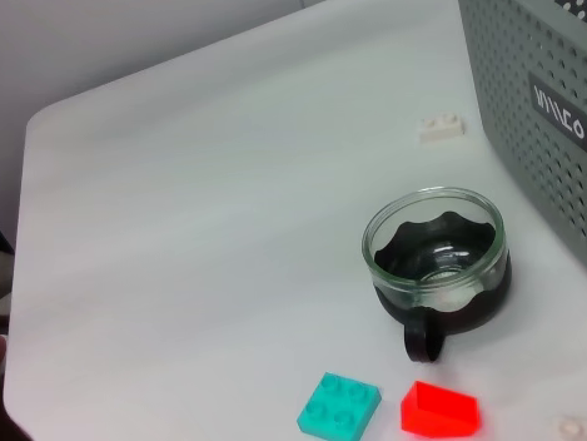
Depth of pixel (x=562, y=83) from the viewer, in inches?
13.1 inches

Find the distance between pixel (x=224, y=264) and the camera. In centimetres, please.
50.5 centimetres

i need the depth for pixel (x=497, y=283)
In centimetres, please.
38.4 centimetres

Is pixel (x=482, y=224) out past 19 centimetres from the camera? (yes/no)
Yes

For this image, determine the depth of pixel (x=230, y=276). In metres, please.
0.494 metres

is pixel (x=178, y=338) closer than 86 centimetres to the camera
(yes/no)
Yes

